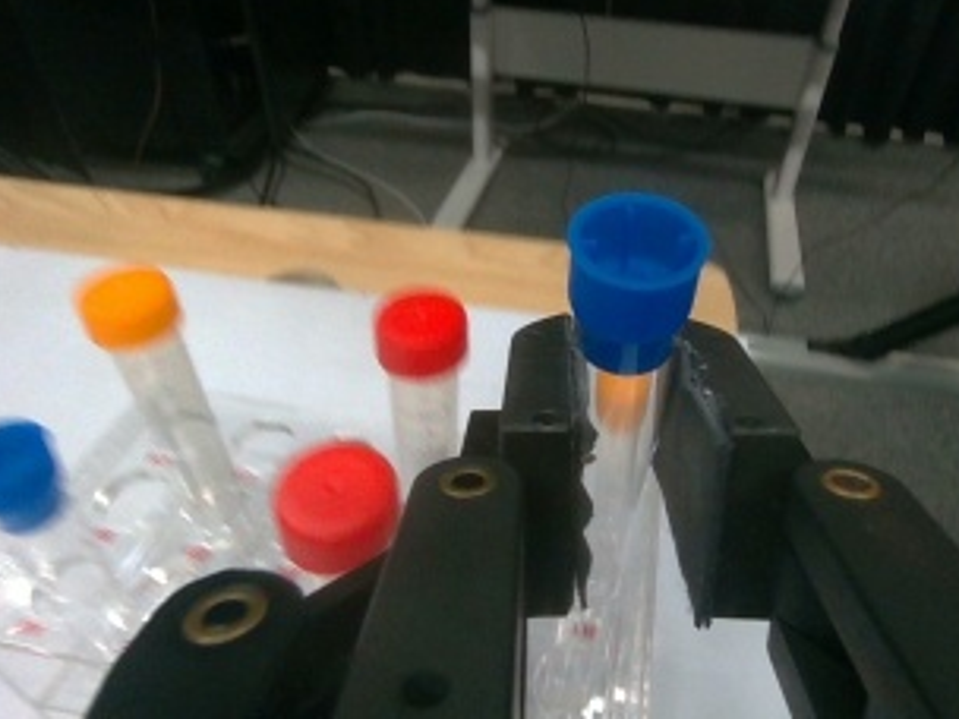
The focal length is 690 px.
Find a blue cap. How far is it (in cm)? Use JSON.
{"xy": [638, 238], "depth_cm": 7.4}
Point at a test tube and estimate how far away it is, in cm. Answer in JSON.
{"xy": [421, 316], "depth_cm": 15.1}
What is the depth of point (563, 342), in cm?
9.3
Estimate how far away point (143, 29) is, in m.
1.33
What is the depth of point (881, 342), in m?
1.21
